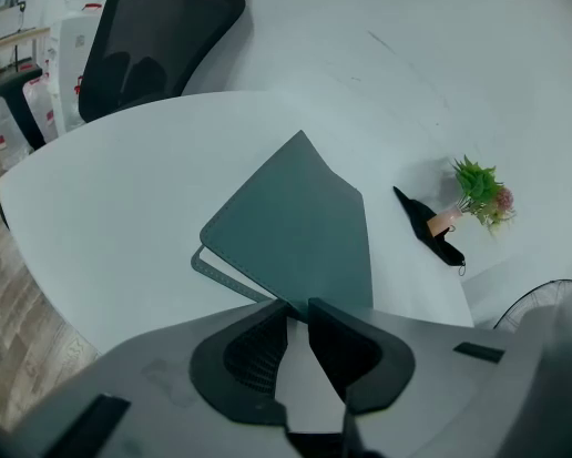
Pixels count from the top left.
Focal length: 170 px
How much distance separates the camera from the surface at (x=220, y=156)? The surface at (x=220, y=156) sits about 0.169m away.
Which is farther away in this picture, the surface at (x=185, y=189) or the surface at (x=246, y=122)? The surface at (x=246, y=122) is further away.
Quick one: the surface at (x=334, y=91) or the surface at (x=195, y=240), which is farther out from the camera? It would be the surface at (x=334, y=91).
